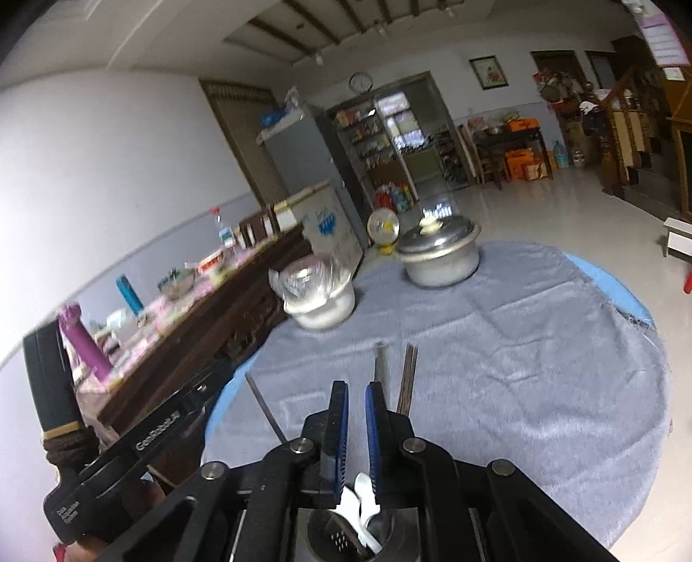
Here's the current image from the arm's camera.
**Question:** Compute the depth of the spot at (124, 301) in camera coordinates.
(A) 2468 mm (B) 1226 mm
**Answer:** B

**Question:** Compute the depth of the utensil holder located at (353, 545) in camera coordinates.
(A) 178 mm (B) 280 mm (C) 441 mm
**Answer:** A

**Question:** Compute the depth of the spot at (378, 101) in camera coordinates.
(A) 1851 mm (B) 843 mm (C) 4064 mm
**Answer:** C

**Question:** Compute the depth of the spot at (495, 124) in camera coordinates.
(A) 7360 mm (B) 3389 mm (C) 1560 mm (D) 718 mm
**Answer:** B

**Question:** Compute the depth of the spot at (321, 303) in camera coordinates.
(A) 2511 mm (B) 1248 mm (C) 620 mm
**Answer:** C

